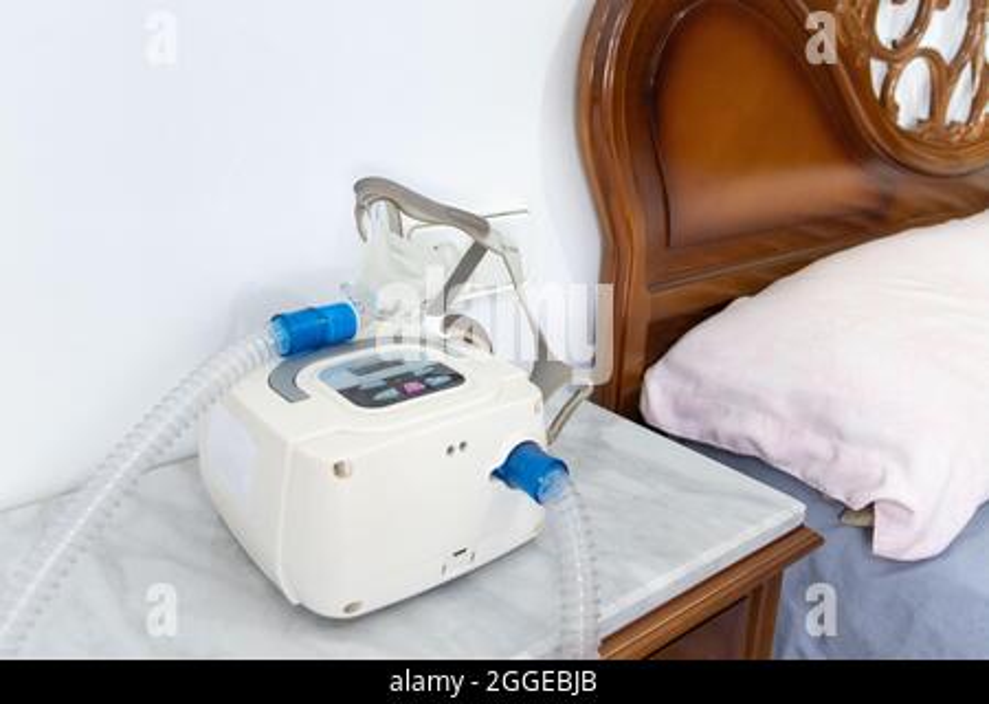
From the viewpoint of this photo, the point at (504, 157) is 43 inches away.
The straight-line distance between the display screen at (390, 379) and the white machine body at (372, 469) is 3 inches.
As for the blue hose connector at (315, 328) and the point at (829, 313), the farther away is the point at (829, 313).
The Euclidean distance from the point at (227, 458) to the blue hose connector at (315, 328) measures 4 inches.
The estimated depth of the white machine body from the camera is 31 inches.
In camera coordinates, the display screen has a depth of 33 inches.
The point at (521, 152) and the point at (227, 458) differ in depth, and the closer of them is the point at (227, 458).
